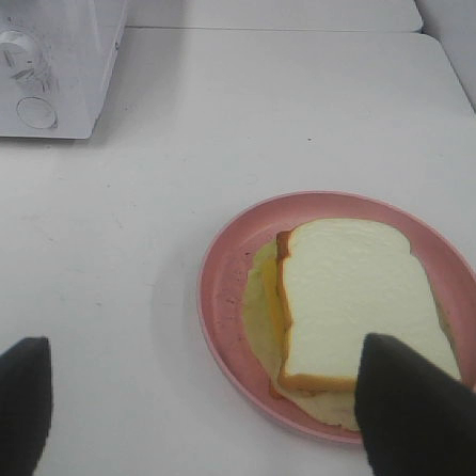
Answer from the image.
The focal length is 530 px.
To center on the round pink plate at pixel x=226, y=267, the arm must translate right.
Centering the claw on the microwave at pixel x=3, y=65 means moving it 15.8 cm to the left and 4.6 cm up.
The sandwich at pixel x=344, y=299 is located 25.7 cm from the end effector's fingertips.
